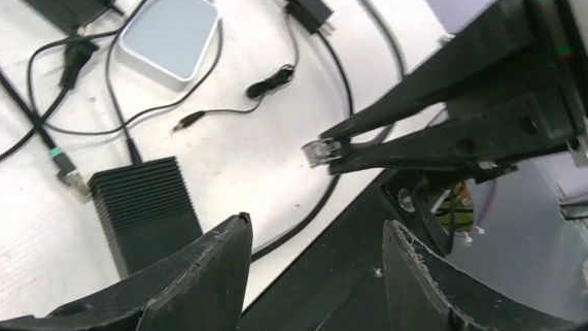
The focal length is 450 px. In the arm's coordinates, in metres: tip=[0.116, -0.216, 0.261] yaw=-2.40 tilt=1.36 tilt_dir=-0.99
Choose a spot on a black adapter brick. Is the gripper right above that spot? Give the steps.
Black adapter brick: at (145, 213)
Going straight down, the gripper lands at: (123, 305)
Offset right in the picture ≈ -0.002 m
Offset up in the picture ≈ 0.066 m
Picture right, in the arm's axes = (cos(yaw), sin(yaw)) = (cos(-2.40), sin(-2.40)) = (-0.737, -0.675)
Picture up, in the arm's axes = (-sin(yaw), cos(yaw)) = (0.675, -0.737)
Move = offset right · picture right + offset up · picture up = -0.002 · (-0.737, -0.675) + 0.066 · (0.675, -0.737) = (0.046, -0.047) m
New position = tip + move = (0.116, -0.216) + (0.046, -0.047) = (0.162, -0.263) m
Length of the move = √(0.046² + (-0.047)²) = 0.066 m
Lined up (within 0.02 m)? 0.066 ≥ 0.02, so no
